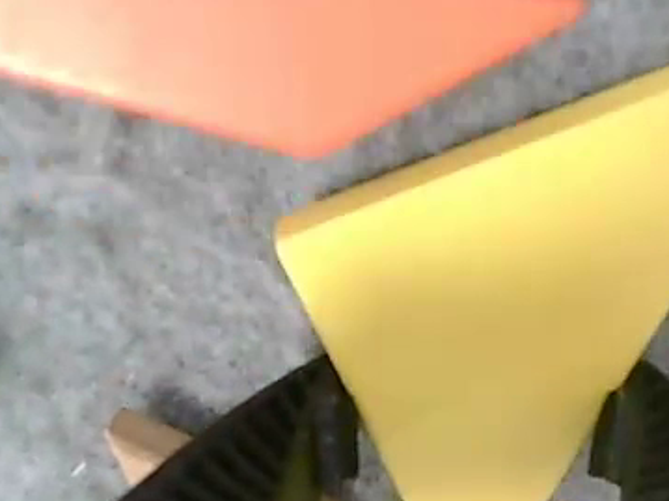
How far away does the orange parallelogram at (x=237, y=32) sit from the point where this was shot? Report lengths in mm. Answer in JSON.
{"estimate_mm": 94}
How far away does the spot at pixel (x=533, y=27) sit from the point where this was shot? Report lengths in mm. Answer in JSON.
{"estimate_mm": 93}
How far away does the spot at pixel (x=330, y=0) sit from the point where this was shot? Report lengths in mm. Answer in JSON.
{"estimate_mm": 92}
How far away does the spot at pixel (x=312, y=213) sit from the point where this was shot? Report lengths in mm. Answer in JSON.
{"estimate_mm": 109}
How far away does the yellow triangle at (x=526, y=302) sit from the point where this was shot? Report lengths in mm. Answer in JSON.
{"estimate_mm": 108}
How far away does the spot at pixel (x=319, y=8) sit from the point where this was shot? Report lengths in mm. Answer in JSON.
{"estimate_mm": 92}
